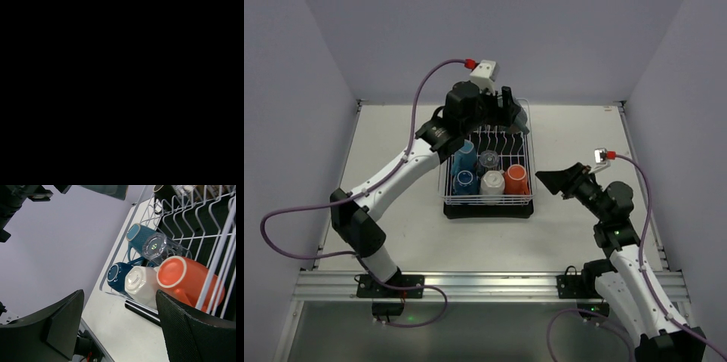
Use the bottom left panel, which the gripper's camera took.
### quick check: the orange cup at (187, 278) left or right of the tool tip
Right, I think.

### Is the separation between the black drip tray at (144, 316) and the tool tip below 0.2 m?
No

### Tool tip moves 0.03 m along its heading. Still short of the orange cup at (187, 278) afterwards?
Yes

